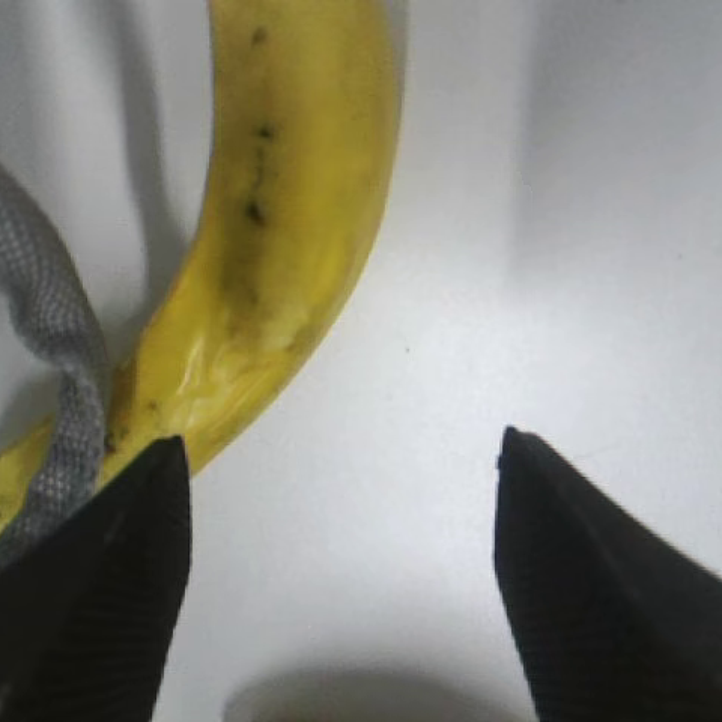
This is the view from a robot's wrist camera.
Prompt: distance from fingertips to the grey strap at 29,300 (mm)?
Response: about 73 mm

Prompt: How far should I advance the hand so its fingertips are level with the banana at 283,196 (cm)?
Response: about 4.3 cm

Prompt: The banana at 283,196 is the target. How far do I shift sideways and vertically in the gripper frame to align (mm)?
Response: 10 mm to the left, then 38 mm up

